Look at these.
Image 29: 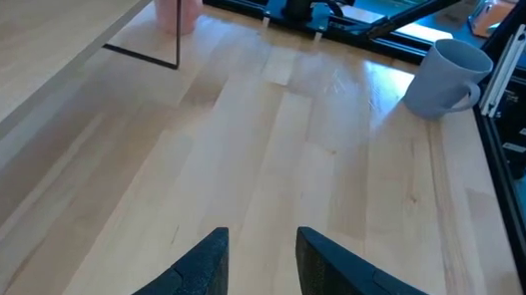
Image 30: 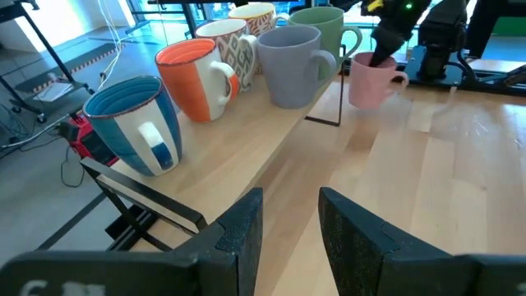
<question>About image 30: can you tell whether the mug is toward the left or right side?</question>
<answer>left</answer>
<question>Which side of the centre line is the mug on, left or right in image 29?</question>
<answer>right</answer>
